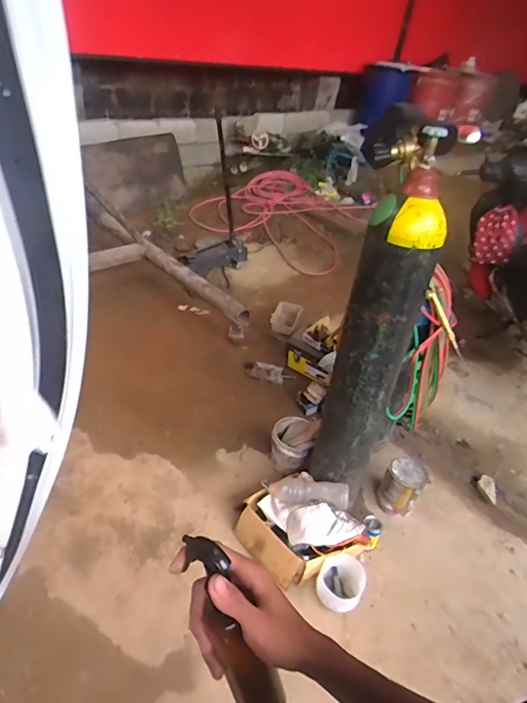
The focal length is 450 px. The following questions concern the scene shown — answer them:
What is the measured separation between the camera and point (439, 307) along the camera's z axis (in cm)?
153.6

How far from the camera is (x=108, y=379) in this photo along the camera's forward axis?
2494 millimetres

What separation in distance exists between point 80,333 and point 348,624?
56.48 inches

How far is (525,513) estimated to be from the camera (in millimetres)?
1641

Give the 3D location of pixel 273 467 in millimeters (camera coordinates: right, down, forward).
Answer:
(43, 515, 2014)

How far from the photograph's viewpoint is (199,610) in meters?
0.41

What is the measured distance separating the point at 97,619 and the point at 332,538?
0.81 m

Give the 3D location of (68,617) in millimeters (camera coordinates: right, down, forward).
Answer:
(-635, 867, 1482)

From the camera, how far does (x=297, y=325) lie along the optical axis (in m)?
2.95

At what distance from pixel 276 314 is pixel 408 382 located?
1.25m

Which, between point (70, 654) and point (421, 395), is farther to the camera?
point (421, 395)

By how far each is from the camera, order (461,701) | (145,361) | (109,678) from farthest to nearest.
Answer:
(145,361), (109,678), (461,701)

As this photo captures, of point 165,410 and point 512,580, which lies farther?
point 165,410

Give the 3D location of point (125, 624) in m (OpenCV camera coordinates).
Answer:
(-0.444, 0.877, 1.463)

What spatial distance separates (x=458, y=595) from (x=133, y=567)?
1.11 m

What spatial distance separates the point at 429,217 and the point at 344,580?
3.954 ft

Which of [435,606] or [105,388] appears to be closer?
[435,606]

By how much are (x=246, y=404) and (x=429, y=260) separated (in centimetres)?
142.5

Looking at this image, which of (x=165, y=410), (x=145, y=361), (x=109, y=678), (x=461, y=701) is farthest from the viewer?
(x=145, y=361)

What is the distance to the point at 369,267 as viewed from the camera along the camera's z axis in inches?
49.17

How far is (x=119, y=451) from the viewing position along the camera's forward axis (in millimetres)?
2195

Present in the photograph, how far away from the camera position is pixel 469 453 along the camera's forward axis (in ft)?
6.40

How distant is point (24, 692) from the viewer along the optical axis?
133.2cm
